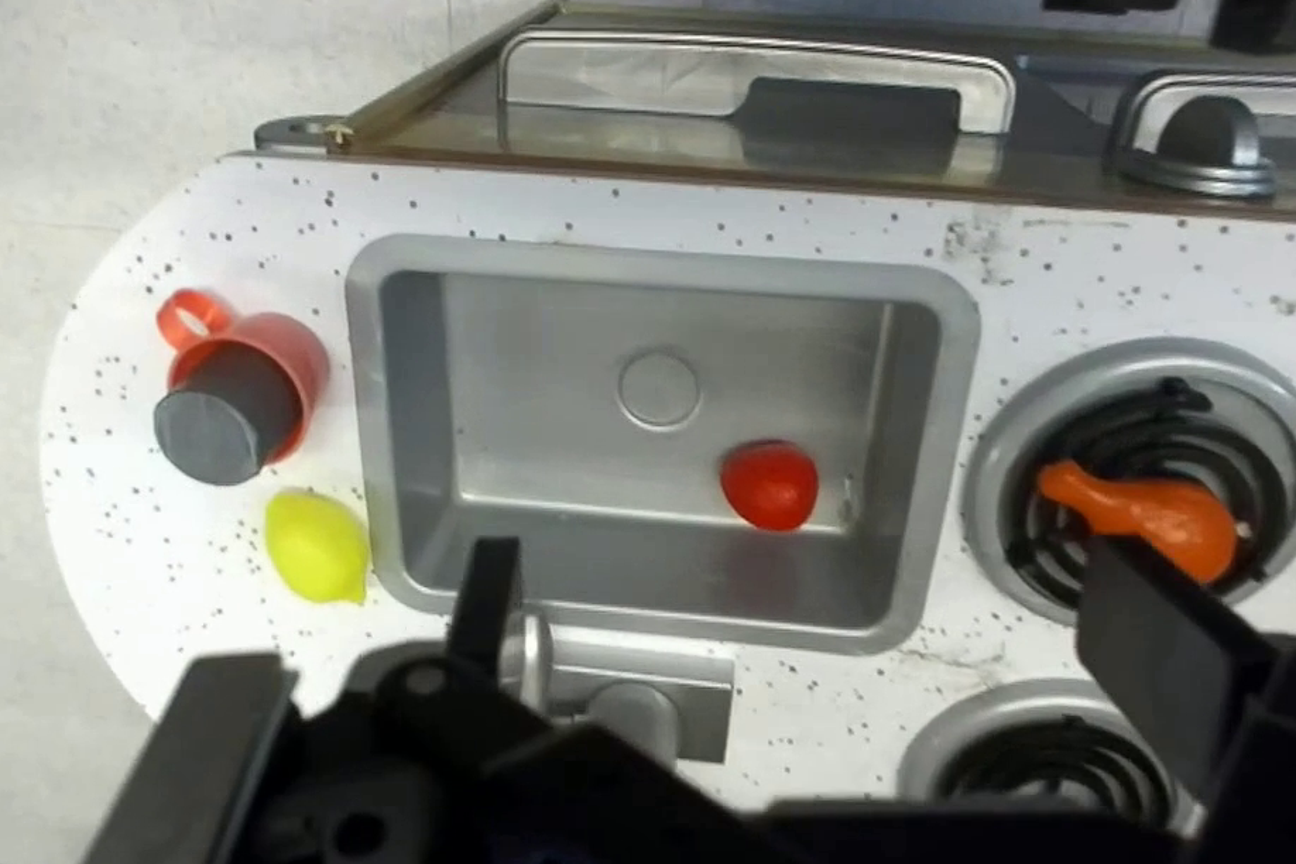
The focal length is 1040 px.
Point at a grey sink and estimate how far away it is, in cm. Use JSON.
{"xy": [662, 261], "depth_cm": 39.3}
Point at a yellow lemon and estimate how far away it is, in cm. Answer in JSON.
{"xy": [318, 545], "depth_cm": 45.6}
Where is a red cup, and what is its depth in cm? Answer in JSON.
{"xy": [287, 357], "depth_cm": 41.8}
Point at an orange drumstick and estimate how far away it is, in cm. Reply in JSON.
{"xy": [1154, 514], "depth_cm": 37.0}
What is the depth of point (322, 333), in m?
0.433
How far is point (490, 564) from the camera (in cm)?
14.3
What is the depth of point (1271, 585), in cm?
40.4
